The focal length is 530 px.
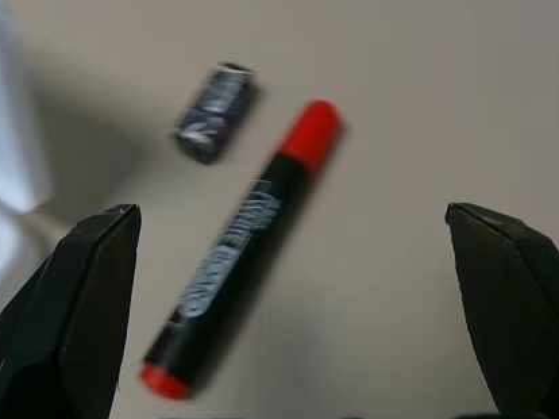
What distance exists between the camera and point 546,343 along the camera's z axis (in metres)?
0.084

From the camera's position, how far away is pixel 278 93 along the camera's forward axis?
234 mm

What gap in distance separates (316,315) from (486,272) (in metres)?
0.087

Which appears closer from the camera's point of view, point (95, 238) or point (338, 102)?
point (95, 238)

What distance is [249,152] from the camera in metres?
0.219

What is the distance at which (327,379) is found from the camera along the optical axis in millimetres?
174

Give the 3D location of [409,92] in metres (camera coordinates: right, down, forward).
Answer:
(0.056, -0.051, 0.232)

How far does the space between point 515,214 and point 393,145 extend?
0.052 m

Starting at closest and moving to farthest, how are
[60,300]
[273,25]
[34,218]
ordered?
1. [60,300]
2. [34,218]
3. [273,25]

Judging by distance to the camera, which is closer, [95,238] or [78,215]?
[95,238]

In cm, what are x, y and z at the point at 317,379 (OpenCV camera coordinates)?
(1.2, 5.5, 17.4)

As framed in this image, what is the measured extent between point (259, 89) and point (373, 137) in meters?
0.055

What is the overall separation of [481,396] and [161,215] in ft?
0.418

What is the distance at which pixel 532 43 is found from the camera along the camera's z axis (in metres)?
0.244

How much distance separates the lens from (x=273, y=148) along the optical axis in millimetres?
220

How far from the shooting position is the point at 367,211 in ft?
0.667

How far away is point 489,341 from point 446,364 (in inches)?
3.05

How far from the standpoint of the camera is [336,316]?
0.184 metres

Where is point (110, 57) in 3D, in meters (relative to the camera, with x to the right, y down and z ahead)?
(-0.081, -0.073, 0.249)

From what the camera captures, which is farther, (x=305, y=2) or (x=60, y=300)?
(x=305, y=2)

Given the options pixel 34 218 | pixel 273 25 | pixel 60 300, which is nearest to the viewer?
pixel 60 300

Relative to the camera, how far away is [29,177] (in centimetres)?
18.0

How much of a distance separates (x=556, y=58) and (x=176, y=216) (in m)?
0.181
